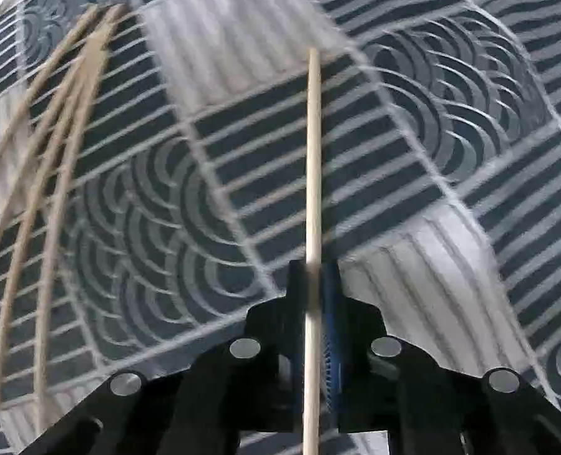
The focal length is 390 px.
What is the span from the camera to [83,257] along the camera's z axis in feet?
0.46

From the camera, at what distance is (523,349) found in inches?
4.75

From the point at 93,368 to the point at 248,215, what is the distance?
8.7 centimetres

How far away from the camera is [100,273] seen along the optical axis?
0.14 meters

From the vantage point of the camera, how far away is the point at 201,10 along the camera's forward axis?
6.19 inches

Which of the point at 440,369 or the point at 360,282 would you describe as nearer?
the point at 440,369

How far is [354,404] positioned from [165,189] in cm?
10.5

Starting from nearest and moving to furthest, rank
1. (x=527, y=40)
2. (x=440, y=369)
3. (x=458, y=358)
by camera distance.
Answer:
(x=440, y=369) < (x=458, y=358) < (x=527, y=40)

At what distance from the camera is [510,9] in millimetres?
147

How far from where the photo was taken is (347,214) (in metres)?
0.14

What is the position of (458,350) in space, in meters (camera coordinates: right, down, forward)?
(0.063, 0.046, 0.123)

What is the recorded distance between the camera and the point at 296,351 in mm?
85

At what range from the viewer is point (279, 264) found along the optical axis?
13.4 centimetres

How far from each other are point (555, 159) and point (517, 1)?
9.2 cm

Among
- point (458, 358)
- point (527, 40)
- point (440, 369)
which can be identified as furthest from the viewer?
point (527, 40)

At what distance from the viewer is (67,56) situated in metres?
0.16

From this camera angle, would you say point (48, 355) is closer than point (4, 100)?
Yes

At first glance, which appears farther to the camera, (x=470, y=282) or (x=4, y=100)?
(x=4, y=100)

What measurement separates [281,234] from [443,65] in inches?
3.92

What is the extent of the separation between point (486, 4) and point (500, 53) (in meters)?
0.03

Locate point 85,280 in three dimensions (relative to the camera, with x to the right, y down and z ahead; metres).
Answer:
(-0.077, 0.023, 0.138)

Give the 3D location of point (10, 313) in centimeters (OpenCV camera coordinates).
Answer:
(-12.0, 4.2, 13.8)

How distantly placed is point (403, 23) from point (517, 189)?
89mm
